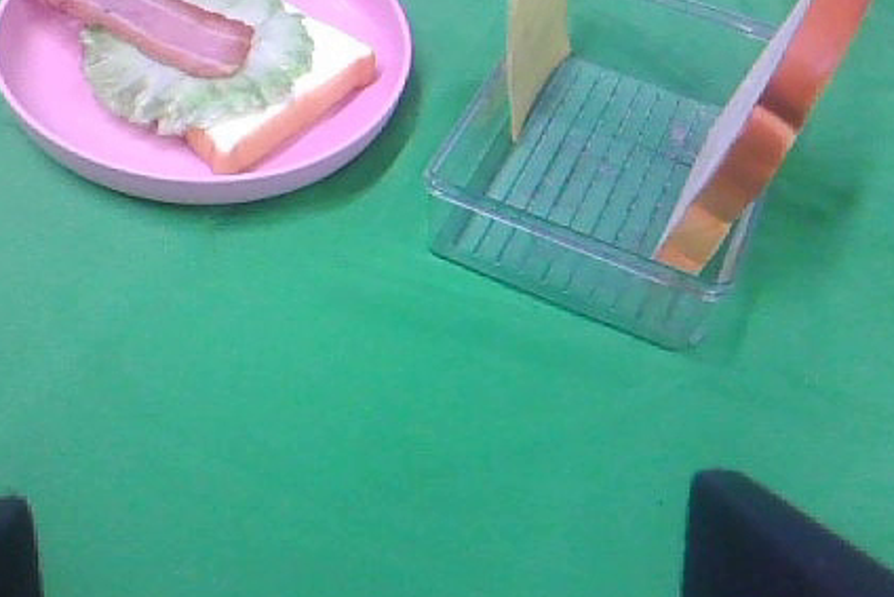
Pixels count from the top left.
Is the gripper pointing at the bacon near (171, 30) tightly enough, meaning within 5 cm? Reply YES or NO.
NO.
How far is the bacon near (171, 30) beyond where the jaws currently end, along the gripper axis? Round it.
Approximately 42 cm.
